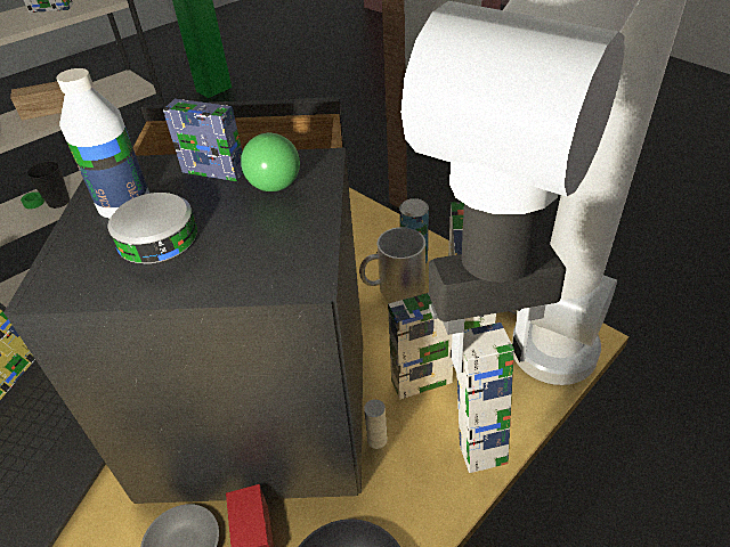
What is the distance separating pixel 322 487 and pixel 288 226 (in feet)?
1.241

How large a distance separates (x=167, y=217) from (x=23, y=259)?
6.195ft

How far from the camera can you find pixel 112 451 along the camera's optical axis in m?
0.775

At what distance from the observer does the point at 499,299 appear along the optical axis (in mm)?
512

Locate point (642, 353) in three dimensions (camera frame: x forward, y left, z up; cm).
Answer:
(176.6, -81.3, -23.5)

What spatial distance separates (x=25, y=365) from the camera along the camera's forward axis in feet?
3.387

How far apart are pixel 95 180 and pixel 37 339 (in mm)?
176

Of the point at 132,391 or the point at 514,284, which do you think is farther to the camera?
the point at 132,391

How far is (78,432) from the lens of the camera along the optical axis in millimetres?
946

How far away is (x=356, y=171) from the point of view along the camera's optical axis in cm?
253.2

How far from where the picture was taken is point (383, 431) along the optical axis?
88.3cm

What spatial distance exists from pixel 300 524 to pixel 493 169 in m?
0.608

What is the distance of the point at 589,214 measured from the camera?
0.786m

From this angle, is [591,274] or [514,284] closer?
[514,284]

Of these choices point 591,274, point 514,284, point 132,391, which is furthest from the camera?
point 591,274

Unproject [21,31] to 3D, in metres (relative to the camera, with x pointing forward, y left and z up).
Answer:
(1.382, 0.755, 0.534)

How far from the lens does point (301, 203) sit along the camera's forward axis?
0.709m

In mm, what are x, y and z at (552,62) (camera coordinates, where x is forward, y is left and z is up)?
(362, -112, 126)

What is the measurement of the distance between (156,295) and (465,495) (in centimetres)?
50.4

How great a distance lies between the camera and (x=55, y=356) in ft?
2.121

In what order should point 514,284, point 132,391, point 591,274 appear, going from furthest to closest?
point 591,274, point 132,391, point 514,284

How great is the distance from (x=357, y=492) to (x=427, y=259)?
487 millimetres
